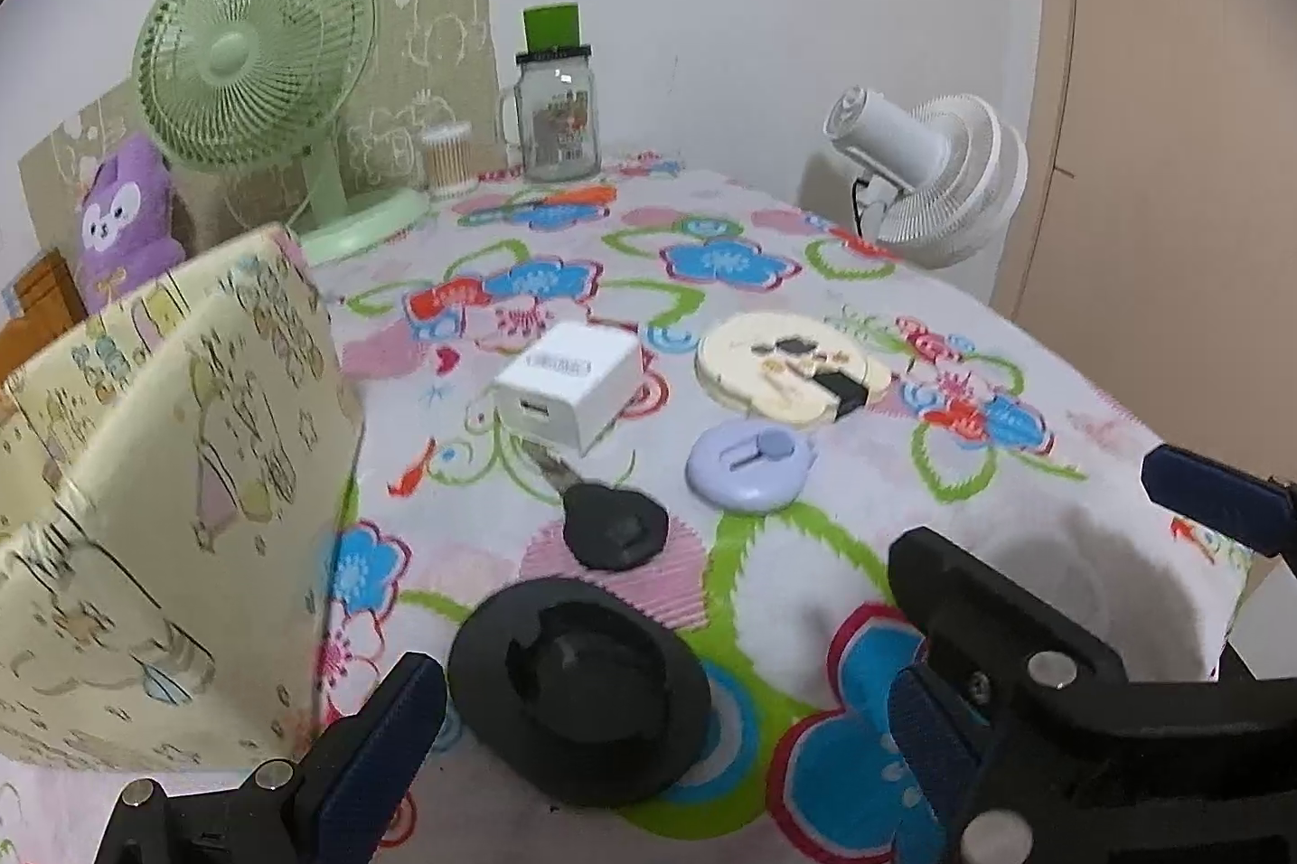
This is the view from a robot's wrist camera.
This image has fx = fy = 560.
[request] If the white fan is going to bump into the lilac round gadget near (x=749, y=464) by moving sideways, it has to move which way in the picture, right or left?
[reply] left
[request] Starting your eye at the lilac round gadget in the image and moving it to the white fan, does your gaze move left or right?
[reply] right
